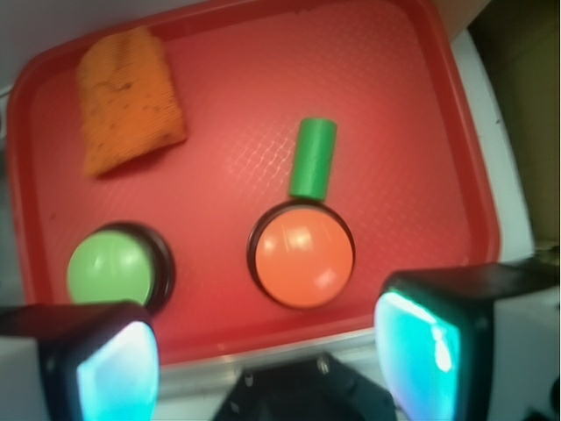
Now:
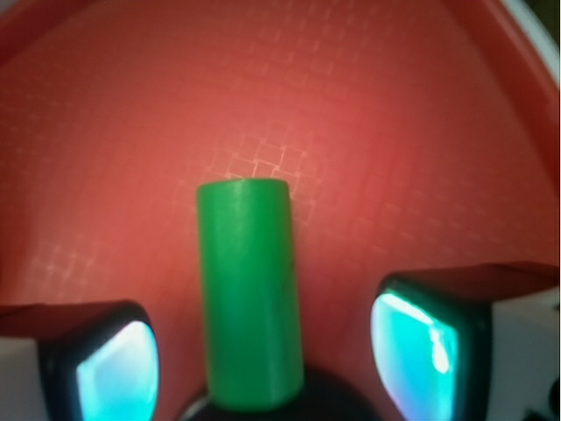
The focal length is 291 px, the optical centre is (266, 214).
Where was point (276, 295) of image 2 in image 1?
[323, 163]
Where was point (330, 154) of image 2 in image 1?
[354, 124]
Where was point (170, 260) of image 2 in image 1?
[275, 150]
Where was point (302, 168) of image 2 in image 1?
[341, 126]
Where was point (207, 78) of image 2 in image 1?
[309, 76]
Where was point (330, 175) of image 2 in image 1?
[352, 133]
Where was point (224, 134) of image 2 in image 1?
[311, 103]
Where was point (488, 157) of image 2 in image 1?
[423, 143]
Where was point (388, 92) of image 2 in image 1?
[387, 104]
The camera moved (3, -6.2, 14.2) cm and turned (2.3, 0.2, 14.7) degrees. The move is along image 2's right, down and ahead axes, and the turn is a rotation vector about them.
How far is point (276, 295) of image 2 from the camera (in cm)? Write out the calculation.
Match in image 1: (323, 163)
Lens distortion: small
Corrected for the turn = (323, 163) rotated by (-2.3, -0.2, -14.7) degrees = (308, 162)
Disparity in y = 162 - 295 = -133 px
Pixels from centre = 162 - 214 = -52 px
Depth = (focal length * move down - pixels from centre * move ahead) / disparity = (291 * (-6.2) - (-52) * 14.2) / (-133) = (-1804.2 - (-738.4)) / (-133) = -1065.8 / (-133) = 8.0 cm
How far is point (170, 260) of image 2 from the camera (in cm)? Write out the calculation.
Match in image 1: (275, 150)
Lens distortion: small
Corrected for the turn = (275, 150) rotated by (-2.3, -0.2, -14.7) degrees = (259, 162)
Disparity in y = 162 - 260 = -98 px
Pixels from centre = 162 - 214 = -52 px
Depth = (focal length * move down - pixels from centre * move ahead) / disparity = (291 * (-6.2) - (-52) * 14.2) / (-98) = (-1804.2 - (-738.4)) / (-98) = -1065.8 / (-98) = 10.9 cm
